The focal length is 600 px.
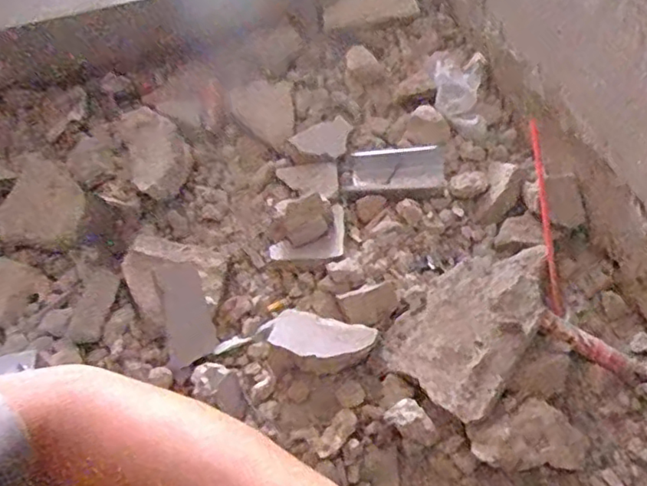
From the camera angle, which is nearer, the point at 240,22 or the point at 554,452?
the point at 554,452

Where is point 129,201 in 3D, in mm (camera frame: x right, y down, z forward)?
(-278, -59, 884)

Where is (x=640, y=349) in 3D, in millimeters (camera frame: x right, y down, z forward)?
(368, 124, 683)

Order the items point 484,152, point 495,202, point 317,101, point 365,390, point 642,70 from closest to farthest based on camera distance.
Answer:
1. point 642,70
2. point 365,390
3. point 495,202
4. point 484,152
5. point 317,101

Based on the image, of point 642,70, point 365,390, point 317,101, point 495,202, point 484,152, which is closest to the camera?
point 642,70

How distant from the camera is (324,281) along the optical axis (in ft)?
2.587

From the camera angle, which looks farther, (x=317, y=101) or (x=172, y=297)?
(x=317, y=101)

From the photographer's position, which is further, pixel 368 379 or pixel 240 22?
pixel 240 22

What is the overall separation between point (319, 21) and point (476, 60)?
0.906ft

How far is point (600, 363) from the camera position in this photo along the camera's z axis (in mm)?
673

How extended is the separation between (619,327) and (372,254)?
317 millimetres

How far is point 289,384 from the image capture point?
717mm

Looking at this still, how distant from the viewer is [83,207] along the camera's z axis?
87.8cm

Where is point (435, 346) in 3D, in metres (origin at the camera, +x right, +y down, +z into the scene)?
(0.129, 0.119, 0.691)

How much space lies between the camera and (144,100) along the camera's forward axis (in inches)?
40.51

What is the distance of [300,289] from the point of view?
2.621 feet

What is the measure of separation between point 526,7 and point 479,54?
0.389 ft

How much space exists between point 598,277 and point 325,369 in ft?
1.151

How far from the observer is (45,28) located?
0.951m

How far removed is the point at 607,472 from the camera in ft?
2.050

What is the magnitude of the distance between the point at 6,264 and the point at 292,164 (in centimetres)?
42.4

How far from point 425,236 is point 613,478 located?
14.27 inches

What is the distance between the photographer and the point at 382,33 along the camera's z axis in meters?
0.977
